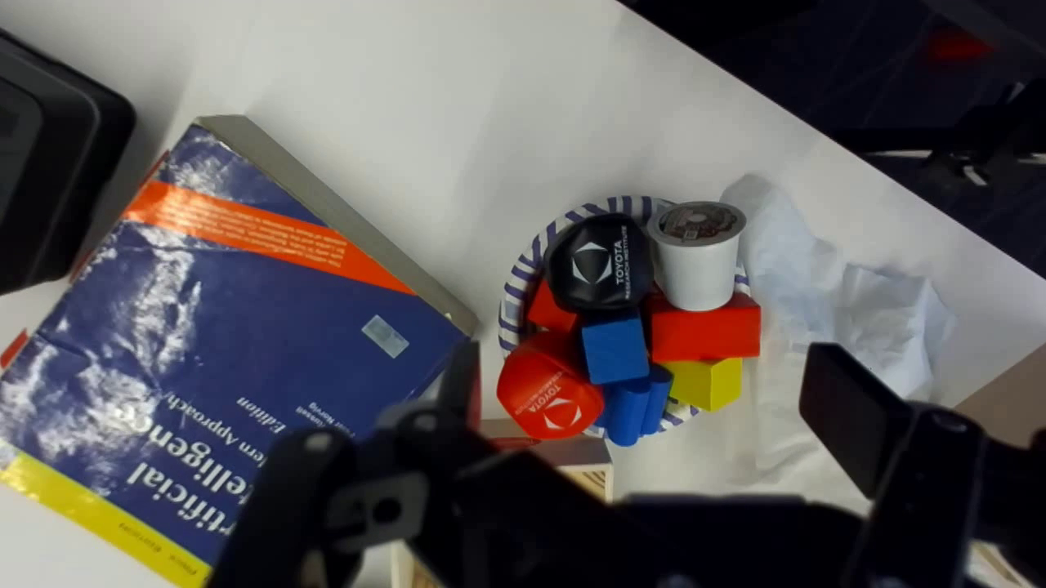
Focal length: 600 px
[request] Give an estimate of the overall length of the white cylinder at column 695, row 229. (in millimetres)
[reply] Around 61 mm
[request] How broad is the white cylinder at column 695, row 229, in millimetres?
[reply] Around 42 mm
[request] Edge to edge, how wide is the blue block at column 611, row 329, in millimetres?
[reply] Around 31 mm
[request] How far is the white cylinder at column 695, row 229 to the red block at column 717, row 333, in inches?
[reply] Around 2.4 in
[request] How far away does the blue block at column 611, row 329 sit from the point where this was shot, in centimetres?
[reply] Around 30.8 cm
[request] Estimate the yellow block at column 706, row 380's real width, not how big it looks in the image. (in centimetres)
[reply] Around 3.9 cm
